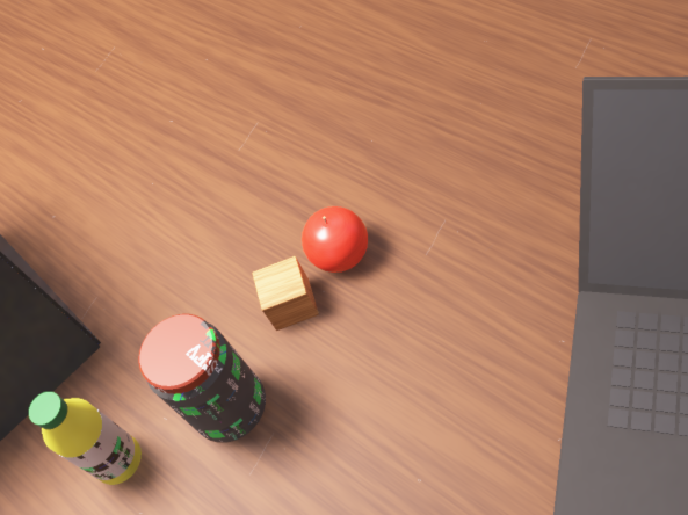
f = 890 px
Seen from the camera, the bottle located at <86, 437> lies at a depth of 31 inches.
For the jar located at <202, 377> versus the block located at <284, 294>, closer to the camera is the jar.
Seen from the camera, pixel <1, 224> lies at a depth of 43 inches.
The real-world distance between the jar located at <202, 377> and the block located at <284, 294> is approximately 6 inches.
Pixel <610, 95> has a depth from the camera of 29 inches.
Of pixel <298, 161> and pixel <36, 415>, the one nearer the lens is pixel <36, 415>.
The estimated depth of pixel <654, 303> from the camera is 32 inches.
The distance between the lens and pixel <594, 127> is 30 inches.
